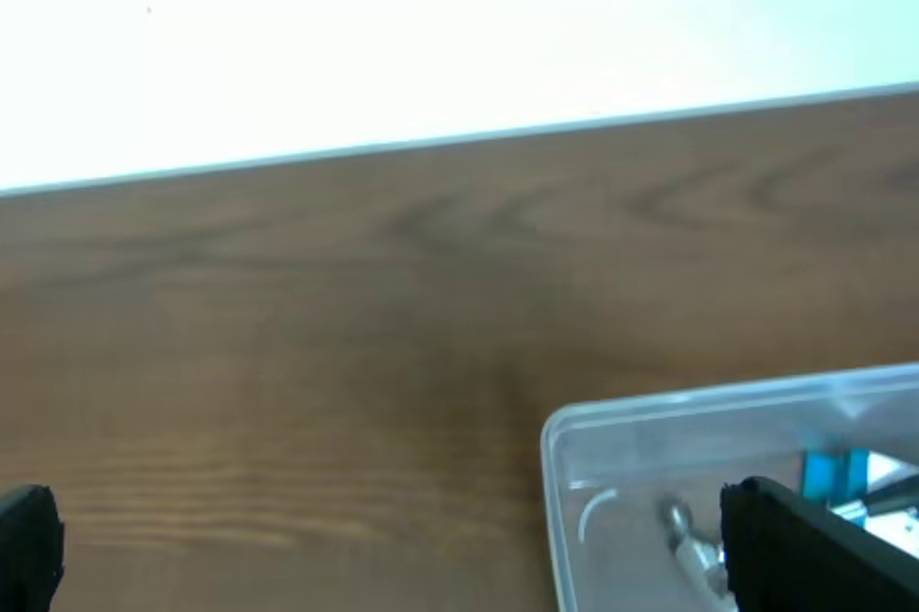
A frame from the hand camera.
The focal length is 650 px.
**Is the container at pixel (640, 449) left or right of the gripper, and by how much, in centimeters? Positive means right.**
13.6

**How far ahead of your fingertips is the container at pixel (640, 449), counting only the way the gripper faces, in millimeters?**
232

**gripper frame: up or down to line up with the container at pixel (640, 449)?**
down

